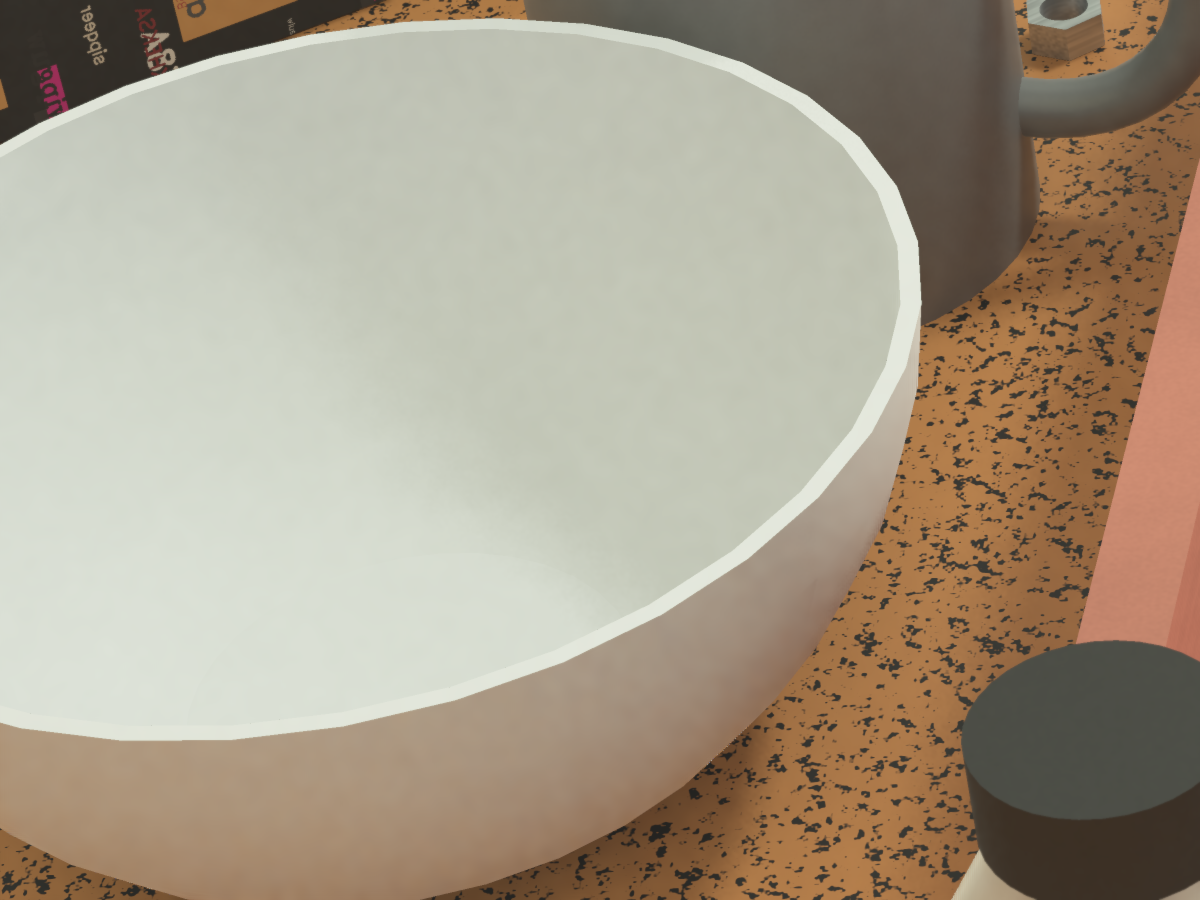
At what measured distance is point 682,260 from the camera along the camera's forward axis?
824 millimetres

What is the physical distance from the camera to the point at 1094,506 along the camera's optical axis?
819 millimetres

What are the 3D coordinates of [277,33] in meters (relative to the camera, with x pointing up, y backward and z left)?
(0.077, -0.969, 0.059)

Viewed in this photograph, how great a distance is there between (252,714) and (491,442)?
6.4cm

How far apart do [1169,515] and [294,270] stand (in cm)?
19.9

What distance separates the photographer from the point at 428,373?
0.843 metres

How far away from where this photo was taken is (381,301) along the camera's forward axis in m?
0.844

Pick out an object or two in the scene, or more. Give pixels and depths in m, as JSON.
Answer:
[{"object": "bowl", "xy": [426, 447], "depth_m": 0.841}]

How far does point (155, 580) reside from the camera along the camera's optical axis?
82.8 cm

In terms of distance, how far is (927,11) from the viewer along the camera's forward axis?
836mm

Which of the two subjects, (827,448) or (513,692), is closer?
(513,692)

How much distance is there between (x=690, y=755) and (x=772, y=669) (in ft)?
0.055

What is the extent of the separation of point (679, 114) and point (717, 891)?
12.9 cm

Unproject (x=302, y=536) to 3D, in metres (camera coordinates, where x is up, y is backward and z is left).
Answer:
(-0.014, -0.836, 0.047)

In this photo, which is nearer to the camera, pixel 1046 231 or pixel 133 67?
pixel 1046 231

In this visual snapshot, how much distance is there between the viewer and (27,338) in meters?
0.829

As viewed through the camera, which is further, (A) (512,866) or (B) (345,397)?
(B) (345,397)

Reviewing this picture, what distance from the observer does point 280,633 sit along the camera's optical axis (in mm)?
821
